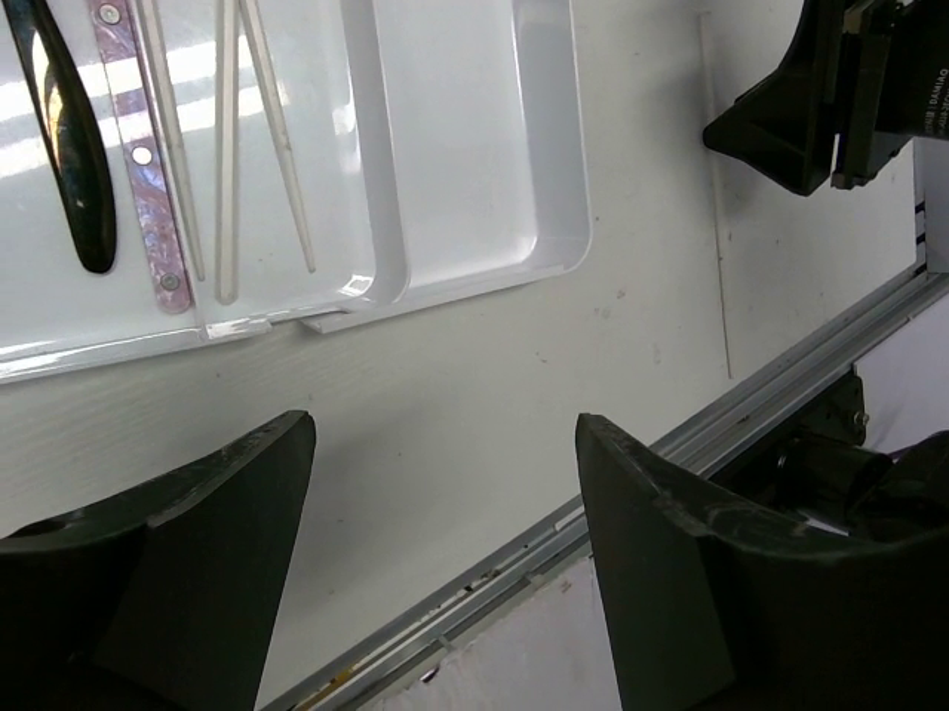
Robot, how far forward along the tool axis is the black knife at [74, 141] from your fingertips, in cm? approximately 10.4 centimeters
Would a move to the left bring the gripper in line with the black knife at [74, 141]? yes
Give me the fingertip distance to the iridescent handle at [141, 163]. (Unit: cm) approximately 15.7 centimeters
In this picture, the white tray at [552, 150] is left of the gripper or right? right
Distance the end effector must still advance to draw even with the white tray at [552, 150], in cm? approximately 17.5 centimeters
